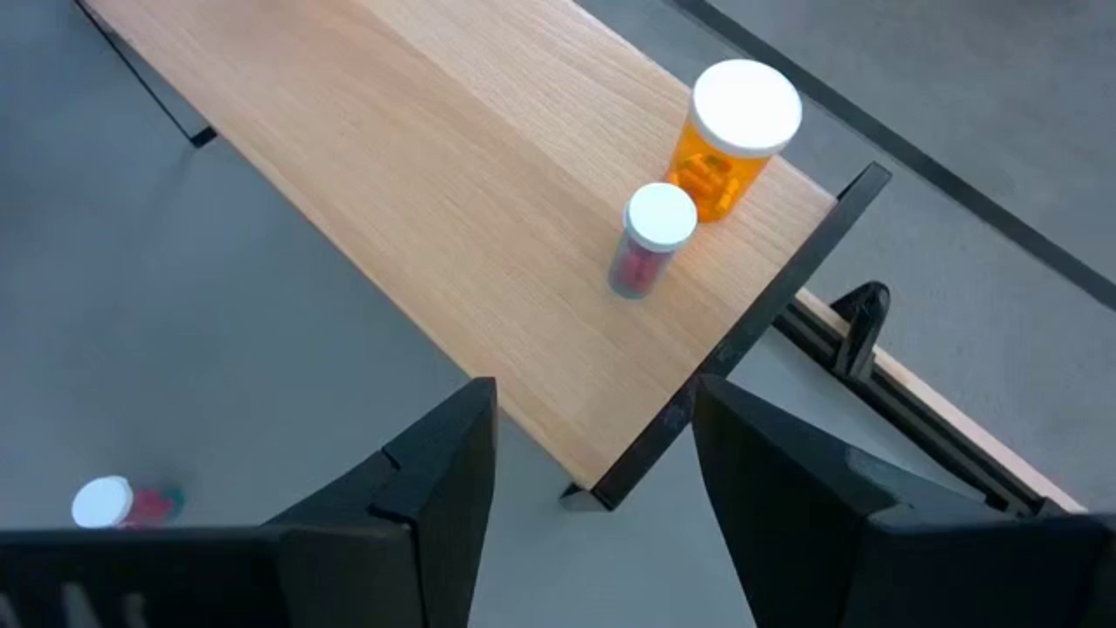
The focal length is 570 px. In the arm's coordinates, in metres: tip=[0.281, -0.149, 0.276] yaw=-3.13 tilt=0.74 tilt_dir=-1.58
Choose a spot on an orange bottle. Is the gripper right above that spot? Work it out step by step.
Orange bottle: pixel (733, 142)
Where the gripper would land: (573, 478)
Error right in the picture ≈ 0.060 m
Error up in the picture ≈ 0.119 m
Picture right, in the arm's axes = (cos(yaw), sin(yaw)) = (cos(-3.13), sin(-3.13)) = (-1.000, -0.012)
Picture up, in the arm's axes = (-sin(yaw), cos(yaw)) = (0.012, -1.000)
Move = error right × picture right + error up × picture up = 0.060 × (-1.000, -0.012) + 0.119 × (0.012, -1.000) = (-0.059, -0.120) m
New position = tip + move = (0.281, -0.149) + (-0.059, -0.120) = (0.222, -0.269) m
Length of the move = √((-0.059)² + (-0.120)²) = 0.134 m
Lined up (within 0.02 m)? 0.134 ≥ 0.02, so no
